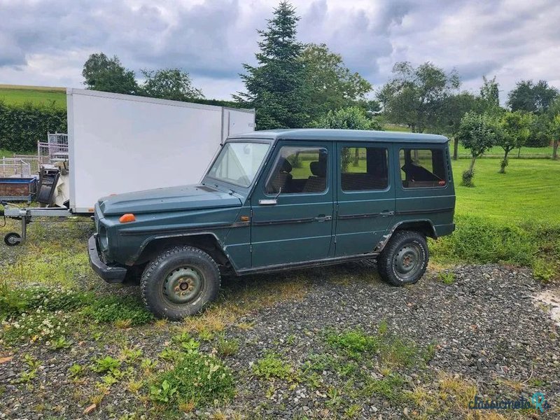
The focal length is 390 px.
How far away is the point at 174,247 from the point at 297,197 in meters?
1.56

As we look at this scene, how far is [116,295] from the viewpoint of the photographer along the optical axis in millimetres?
4930

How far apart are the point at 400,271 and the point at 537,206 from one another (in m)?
10.3

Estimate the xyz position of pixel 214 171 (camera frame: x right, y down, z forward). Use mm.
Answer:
(-931, -553, 5598)

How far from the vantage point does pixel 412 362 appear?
3.81m

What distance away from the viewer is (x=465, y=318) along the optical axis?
491 centimetres

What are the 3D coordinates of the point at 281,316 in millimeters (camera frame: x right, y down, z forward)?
(12, 1248, 4629)

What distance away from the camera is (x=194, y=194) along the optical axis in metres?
4.82

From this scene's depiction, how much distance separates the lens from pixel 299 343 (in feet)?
13.2

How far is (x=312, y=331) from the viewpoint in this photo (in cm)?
432

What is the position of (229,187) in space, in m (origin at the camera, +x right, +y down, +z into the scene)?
(-0.63, -0.28, 4.97)

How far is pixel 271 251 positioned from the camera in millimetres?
4766

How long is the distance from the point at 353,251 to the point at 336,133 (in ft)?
5.25

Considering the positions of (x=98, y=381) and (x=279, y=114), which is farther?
(x=279, y=114)

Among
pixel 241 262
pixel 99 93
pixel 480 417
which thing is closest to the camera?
pixel 480 417

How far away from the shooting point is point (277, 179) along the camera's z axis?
4691 mm

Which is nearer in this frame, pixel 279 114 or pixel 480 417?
pixel 480 417

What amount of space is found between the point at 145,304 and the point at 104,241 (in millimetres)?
812

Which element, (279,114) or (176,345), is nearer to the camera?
(176,345)

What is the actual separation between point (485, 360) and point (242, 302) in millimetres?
2765

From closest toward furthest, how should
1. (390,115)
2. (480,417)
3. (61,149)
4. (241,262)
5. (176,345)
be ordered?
1. (480,417)
2. (176,345)
3. (241,262)
4. (61,149)
5. (390,115)

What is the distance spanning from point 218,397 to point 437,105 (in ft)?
123

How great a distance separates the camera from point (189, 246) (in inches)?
176
